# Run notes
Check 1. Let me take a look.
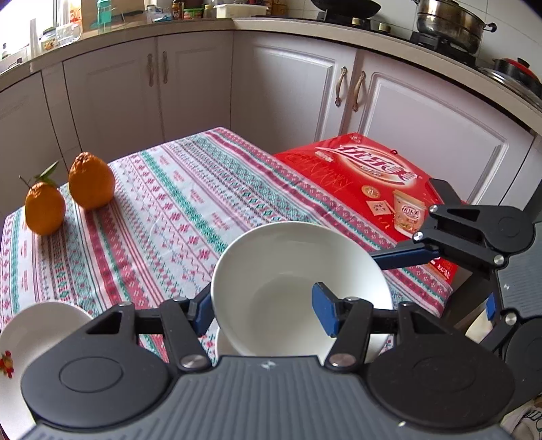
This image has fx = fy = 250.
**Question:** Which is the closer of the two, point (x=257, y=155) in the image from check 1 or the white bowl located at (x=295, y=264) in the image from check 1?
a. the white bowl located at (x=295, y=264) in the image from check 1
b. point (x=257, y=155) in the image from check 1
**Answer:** a

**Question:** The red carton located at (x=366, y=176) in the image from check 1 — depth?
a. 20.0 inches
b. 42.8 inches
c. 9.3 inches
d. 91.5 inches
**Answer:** a

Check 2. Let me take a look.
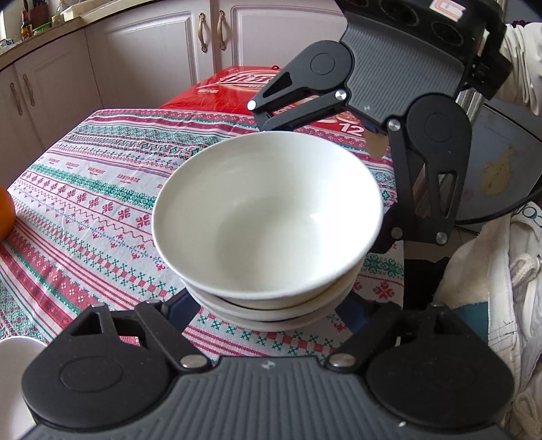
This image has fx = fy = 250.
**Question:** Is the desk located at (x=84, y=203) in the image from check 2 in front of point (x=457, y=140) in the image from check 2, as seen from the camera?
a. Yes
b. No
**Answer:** b

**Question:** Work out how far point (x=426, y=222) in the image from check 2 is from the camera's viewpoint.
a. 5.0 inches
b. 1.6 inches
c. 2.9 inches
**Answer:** a

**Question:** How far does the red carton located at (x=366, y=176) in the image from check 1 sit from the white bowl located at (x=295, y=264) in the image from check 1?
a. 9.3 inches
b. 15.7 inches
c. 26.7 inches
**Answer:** b

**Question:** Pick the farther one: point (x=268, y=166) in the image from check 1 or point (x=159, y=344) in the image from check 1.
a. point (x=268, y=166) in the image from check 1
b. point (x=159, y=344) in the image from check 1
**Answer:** a

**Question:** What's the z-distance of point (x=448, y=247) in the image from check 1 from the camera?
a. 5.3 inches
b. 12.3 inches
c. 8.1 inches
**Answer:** a

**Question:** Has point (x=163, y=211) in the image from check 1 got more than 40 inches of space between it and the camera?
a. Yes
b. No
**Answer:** b

